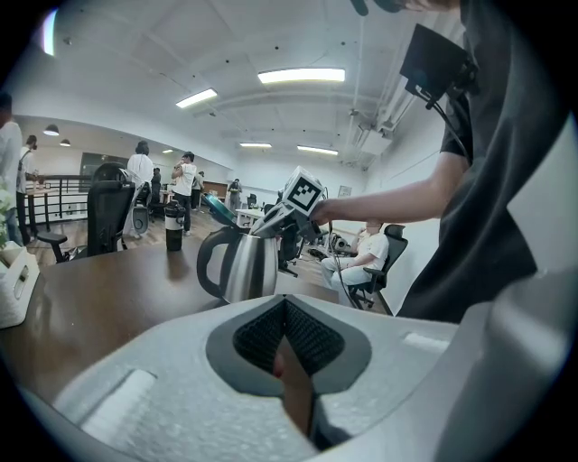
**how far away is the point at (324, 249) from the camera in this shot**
about 3.50 meters

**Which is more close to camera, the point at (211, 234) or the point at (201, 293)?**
the point at (211, 234)

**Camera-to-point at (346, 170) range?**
about 4.43 meters

